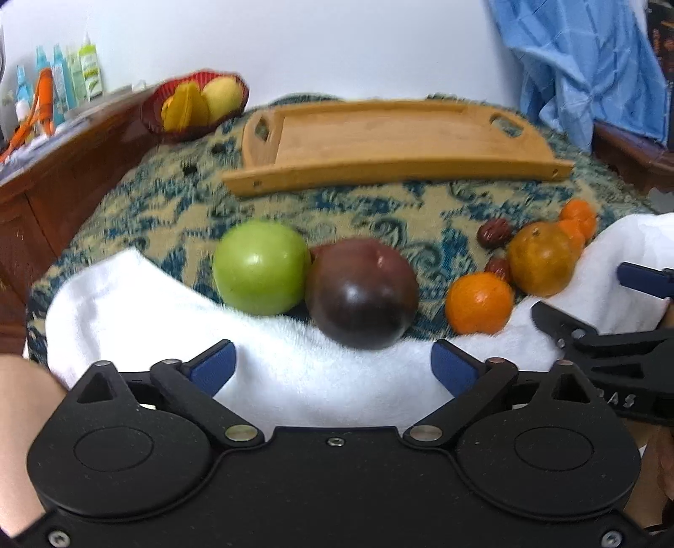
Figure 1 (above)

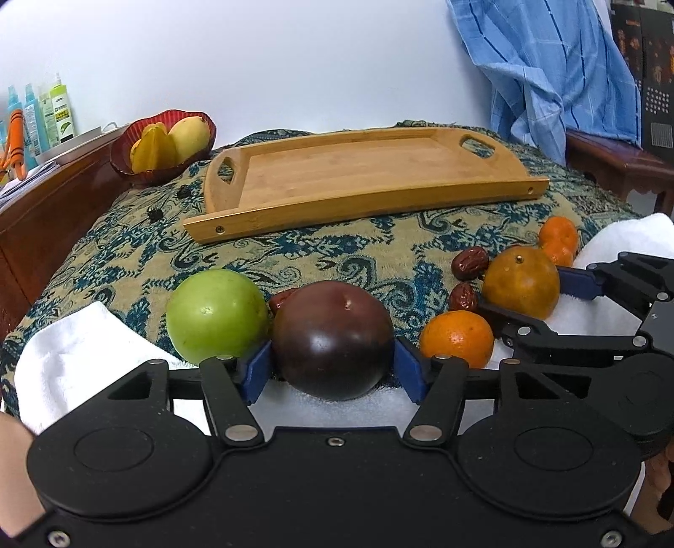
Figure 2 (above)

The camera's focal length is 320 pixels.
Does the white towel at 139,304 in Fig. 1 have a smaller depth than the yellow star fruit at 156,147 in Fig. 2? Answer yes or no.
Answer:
yes
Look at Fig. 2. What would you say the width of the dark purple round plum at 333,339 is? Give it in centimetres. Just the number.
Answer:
5.6
